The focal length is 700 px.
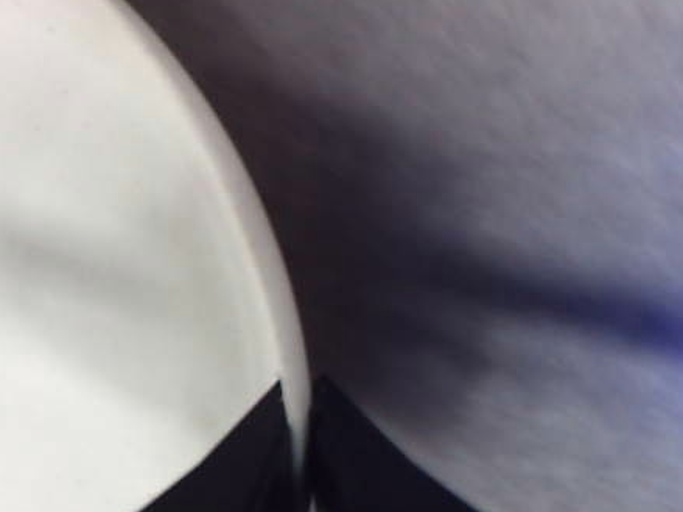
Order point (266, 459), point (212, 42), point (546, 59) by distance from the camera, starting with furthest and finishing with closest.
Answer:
point (212, 42)
point (546, 59)
point (266, 459)

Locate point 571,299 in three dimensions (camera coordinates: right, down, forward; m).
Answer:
(0.046, 0.009, 0.144)

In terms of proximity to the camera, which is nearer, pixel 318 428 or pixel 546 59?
pixel 318 428

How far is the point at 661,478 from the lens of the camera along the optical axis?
145mm

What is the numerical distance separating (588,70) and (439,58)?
1.10 inches

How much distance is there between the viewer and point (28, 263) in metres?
0.164

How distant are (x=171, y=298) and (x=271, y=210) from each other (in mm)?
31

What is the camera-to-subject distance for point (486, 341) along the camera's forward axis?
5.93 inches

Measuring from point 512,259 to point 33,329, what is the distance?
0.113 m

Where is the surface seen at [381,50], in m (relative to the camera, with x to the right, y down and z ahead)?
(0.008, -0.042, 0.146)

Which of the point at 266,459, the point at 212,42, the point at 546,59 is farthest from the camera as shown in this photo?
the point at 212,42

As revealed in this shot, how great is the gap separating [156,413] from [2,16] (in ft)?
0.302

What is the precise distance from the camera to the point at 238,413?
0.488 feet

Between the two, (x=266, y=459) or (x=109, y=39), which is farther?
(x=109, y=39)

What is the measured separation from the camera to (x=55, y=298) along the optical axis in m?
0.163

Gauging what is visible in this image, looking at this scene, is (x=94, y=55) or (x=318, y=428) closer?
(x=318, y=428)

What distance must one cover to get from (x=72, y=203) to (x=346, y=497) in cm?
9.9

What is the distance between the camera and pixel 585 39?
0.443ft

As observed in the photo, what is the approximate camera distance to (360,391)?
0.163m

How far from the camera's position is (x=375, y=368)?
16.1 centimetres

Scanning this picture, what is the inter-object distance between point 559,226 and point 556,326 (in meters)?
0.020

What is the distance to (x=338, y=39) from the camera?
14.9cm

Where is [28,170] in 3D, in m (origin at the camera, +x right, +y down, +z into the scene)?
(-0.071, -0.019, 0.157)
